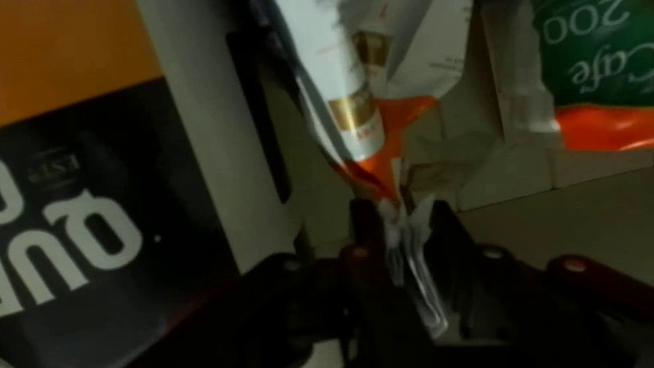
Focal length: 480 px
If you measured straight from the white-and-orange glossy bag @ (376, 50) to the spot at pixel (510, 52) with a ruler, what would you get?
My estimate is 0.065 meters.

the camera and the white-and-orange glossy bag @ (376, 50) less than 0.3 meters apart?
Yes.

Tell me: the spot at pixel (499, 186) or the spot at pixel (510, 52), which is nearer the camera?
That would be the spot at pixel (510, 52).

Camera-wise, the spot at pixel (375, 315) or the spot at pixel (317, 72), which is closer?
The spot at pixel (375, 315) sits closer.

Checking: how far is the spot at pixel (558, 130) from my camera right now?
The camera is 0.172 meters from the spot at pixel (558, 130).

